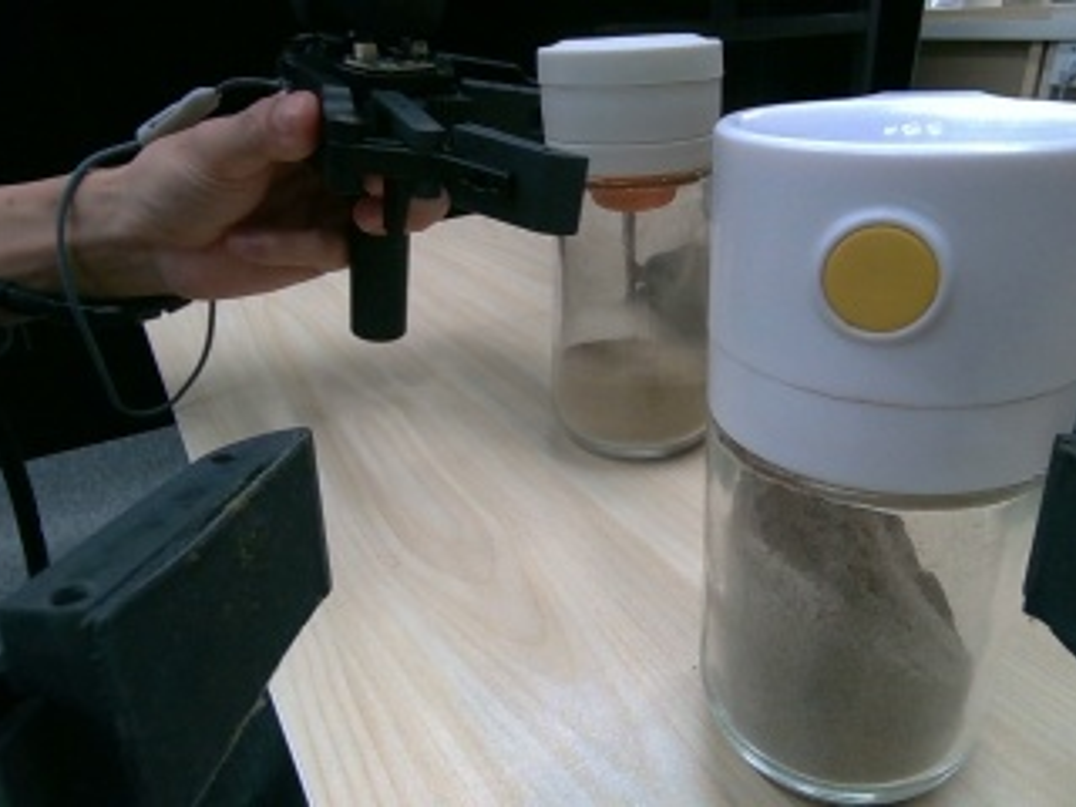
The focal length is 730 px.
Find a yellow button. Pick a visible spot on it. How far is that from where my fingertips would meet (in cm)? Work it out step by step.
Where the fingertips would meet: at (661, 445), depth: about 11.2 cm
Yellow button: at (879, 267), depth: about 10.0 cm
Forward = object depth - fingertip depth = 10.0 - 11.2 = -1.2 cm
Right of the fingertips: about 2.9 cm
Down from the fingertips: about -2.5 cm
Straight-line distance = sqrt(forward^2 + right^2 + down^2) = sqrt((-1.2)^2 + 2.9^2 + (-2.5)^2) = 4.0 cm
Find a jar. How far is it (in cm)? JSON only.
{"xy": [627, 85], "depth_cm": 22.1}
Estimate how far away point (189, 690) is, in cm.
6.5
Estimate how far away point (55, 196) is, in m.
0.298
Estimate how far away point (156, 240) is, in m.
0.295
